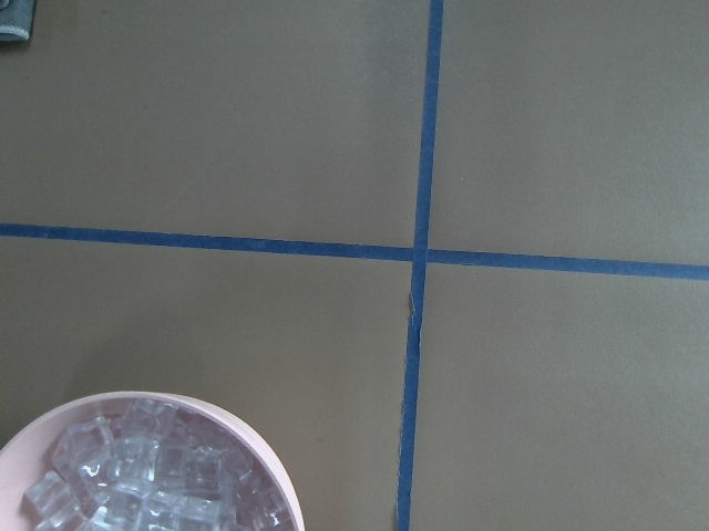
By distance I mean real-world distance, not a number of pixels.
Calculate the distance from point x=397, y=165 to point x=338, y=332.
Answer: Approx. 13.2 cm
What's the camera's distance to point x=397, y=165?
Answer: Approx. 38.3 cm
What's the z-distance of point x=338, y=332 from the camera?
Answer: Approx. 37.8 cm
How far into the scene is point x=424, y=316, counting from the camera?
Answer: Approx. 37.4 cm
